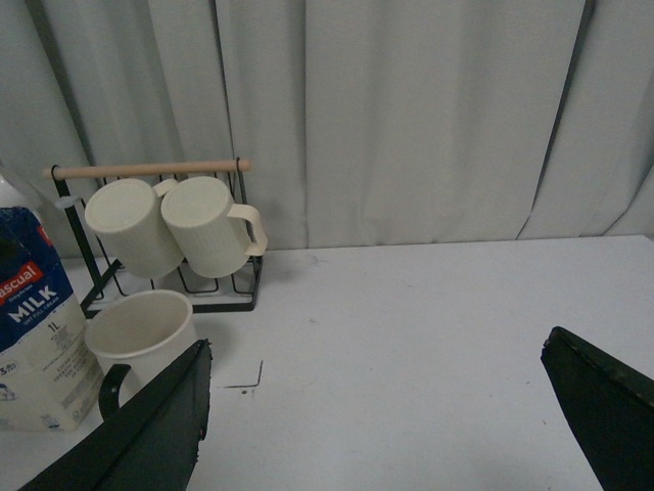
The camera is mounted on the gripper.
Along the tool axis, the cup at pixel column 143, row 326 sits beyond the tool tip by 0.25 m.
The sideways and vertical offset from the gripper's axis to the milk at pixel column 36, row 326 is 0.25 m to the left and 0.15 m down.
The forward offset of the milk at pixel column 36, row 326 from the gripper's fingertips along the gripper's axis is 0.18 m.
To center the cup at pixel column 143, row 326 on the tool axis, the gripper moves 0.20 m to the left and 0.21 m down.
